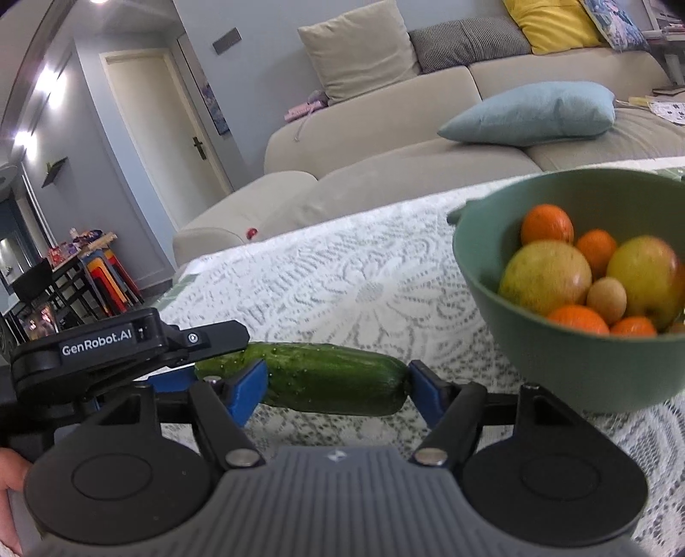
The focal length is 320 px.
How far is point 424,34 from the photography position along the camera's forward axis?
98.4cm

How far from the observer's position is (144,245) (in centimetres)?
219.9

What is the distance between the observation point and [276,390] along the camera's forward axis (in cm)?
14.5

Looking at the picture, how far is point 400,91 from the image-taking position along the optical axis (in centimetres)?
107.1

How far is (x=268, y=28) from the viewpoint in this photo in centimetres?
116.5

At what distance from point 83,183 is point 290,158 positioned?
2147 mm

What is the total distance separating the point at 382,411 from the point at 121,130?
8.736 ft

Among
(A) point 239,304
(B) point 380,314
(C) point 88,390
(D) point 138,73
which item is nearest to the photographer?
(C) point 88,390

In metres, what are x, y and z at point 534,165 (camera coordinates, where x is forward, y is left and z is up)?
(0.526, -0.397, 0.248)

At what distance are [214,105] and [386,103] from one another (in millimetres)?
2102

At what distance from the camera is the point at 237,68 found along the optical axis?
132.5 cm

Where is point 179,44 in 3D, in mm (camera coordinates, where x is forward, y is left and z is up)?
(2133, 1522, 2340)

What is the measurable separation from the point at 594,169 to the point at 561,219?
0.06m

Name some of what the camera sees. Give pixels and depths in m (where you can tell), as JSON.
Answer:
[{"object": "cucumber", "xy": [334, 379], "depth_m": 0.133}, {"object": "green bowl", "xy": [535, 377]}]

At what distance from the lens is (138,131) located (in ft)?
6.61

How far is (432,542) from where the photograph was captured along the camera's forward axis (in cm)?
3.4

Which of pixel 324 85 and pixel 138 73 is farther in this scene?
pixel 138 73

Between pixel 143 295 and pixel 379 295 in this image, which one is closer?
pixel 379 295
